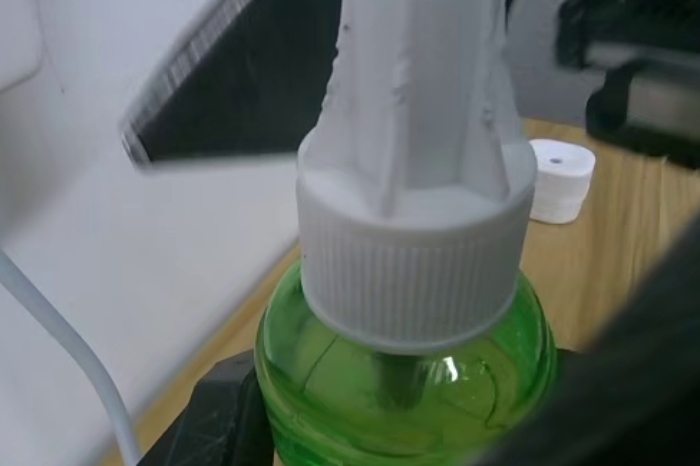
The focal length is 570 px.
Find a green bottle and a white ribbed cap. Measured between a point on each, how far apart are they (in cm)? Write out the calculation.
Green bottle: pixel (403, 344), depth: about 6.0 cm
White ribbed cap: pixel (416, 162), depth: about 5.2 cm
Offset in the image plane: about 1.7 cm
Depth offset = 6.0 - 5.2 = 0.8 cm
Straight-line distance = sqrt(offset in the image plane^2 + depth offset^2) = sqrt(1.7^2 + 0.8^2) = 1.9 cm
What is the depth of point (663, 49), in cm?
9.4
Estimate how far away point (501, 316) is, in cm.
6.2
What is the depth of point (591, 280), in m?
0.39
